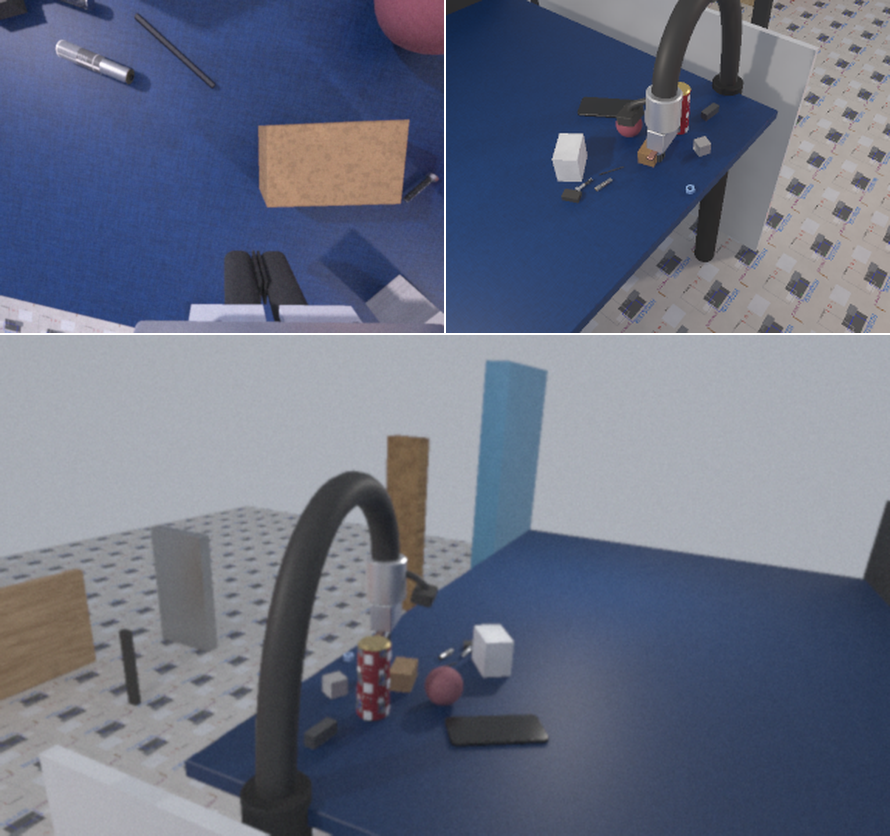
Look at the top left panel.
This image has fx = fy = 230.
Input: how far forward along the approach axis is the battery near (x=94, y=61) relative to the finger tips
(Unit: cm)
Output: 4.3 centimetres
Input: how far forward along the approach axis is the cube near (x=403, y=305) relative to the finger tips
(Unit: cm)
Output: 2.5 centimetres
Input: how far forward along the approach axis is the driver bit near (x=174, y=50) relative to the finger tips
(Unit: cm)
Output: 4.8 centimetres
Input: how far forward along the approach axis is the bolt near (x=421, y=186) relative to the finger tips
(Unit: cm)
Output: 3.9 centimetres
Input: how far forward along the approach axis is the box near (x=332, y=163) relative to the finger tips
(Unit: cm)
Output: 1.0 centimetres
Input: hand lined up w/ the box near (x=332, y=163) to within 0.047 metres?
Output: no
